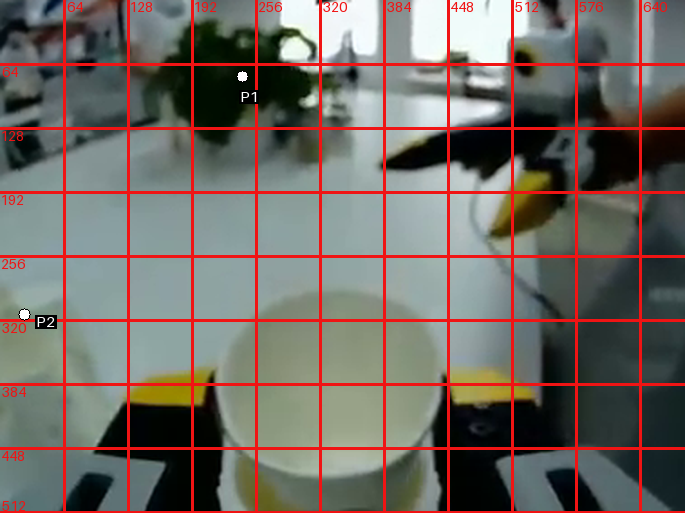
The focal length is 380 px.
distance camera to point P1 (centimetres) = 63.8
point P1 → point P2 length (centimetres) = 58.1
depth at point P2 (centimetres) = 19.6
